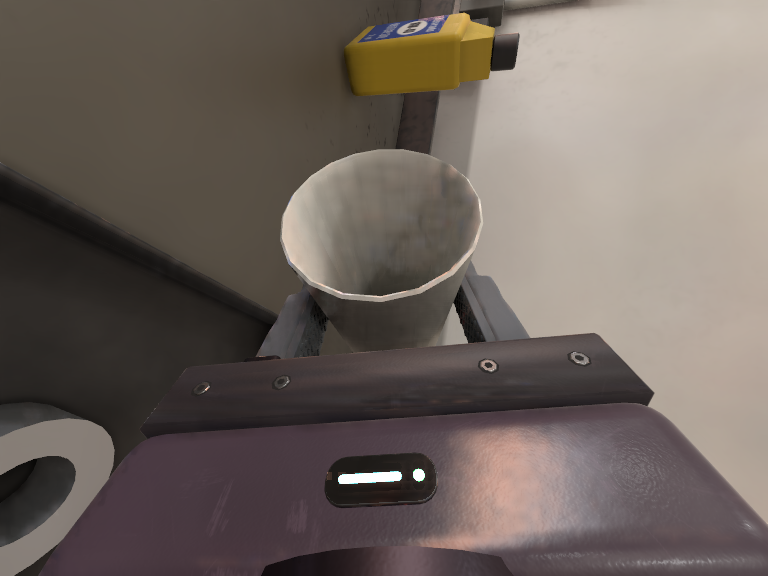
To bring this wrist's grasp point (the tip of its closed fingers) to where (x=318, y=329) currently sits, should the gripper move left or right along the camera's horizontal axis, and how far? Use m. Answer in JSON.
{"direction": "left", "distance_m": 0.032}

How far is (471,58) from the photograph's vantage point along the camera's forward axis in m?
0.342

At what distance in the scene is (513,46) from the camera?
0.327m

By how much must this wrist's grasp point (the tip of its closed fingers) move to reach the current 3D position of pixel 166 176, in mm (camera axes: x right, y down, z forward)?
(-145, -65, 27)

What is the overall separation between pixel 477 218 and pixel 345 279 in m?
0.086

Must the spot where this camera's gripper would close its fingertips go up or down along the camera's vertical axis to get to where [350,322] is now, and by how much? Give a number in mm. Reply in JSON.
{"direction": "down", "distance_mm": 20}

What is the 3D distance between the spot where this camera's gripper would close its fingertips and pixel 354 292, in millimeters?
27

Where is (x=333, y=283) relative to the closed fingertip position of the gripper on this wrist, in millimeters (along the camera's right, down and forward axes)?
(-29, 5, -12)

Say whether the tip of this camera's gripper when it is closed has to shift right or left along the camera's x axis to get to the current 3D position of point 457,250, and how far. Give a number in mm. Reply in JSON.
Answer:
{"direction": "right", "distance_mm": 29}

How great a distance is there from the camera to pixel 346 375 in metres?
0.072

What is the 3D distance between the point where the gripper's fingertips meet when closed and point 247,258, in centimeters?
16.5

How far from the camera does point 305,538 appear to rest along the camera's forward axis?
44 mm

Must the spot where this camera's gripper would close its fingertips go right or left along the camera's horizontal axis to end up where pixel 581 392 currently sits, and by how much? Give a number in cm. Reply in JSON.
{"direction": "right", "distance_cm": 3.8}

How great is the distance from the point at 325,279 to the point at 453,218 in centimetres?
6.6

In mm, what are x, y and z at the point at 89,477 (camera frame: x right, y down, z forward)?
(-144, 93, 143)

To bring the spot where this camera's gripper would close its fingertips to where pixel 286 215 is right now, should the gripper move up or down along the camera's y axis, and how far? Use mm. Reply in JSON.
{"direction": "up", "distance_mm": 19}

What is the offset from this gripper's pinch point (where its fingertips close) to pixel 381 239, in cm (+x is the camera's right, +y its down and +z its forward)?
(-0.4, -2.0, 0.1)

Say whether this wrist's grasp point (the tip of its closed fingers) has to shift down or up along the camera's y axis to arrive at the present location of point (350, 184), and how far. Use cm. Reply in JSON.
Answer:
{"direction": "up", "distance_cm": 4.1}

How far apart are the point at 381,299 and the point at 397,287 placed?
0.111 m

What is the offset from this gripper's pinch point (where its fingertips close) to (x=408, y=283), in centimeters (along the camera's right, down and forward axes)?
(1.3, 0.5, 2.2)
